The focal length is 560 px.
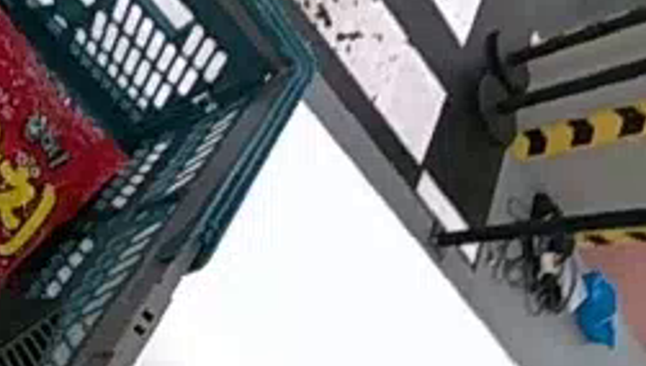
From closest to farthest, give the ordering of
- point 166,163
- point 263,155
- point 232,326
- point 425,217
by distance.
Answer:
point 263,155, point 166,163, point 232,326, point 425,217

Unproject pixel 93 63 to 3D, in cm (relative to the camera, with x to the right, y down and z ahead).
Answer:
(-14.1, -7.3, 32.7)

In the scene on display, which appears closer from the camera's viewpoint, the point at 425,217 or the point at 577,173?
the point at 425,217

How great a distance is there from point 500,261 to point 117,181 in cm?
214.2

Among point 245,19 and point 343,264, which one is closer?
point 245,19

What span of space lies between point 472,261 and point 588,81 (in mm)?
820

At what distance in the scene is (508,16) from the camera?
2.83 metres

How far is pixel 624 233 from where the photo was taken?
2.62 meters

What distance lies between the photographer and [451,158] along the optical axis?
217.3cm

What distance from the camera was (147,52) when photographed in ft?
0.99

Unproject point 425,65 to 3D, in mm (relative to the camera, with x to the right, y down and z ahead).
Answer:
(393, -454, 2157)

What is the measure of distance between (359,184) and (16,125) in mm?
333

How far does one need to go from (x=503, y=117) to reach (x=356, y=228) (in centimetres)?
208.8

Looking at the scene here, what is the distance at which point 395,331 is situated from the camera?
1.780 ft

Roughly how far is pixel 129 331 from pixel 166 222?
5.3 cm

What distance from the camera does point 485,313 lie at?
2147 millimetres

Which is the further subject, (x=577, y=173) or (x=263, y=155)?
(x=577, y=173)

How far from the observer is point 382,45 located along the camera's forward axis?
1.96 m

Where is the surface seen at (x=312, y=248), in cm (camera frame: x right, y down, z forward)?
(-1.0, 5.5, 48.1)

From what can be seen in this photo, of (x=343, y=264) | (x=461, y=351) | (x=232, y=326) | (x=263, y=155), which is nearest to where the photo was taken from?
(x=263, y=155)

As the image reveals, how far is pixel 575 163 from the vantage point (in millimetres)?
2496

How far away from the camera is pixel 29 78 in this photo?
283 millimetres

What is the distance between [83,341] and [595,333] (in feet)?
9.60
